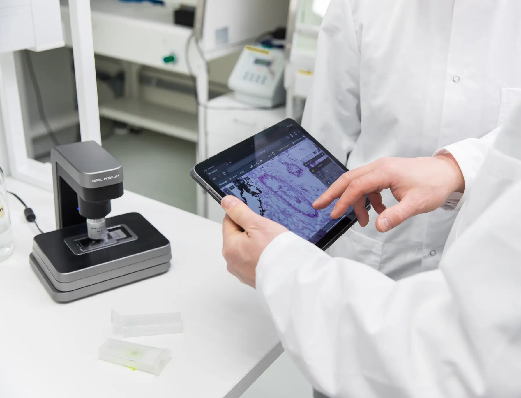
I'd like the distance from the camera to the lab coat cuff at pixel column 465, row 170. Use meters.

1.041m

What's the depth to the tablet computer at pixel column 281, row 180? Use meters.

1.034m

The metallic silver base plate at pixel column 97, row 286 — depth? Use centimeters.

105.5cm

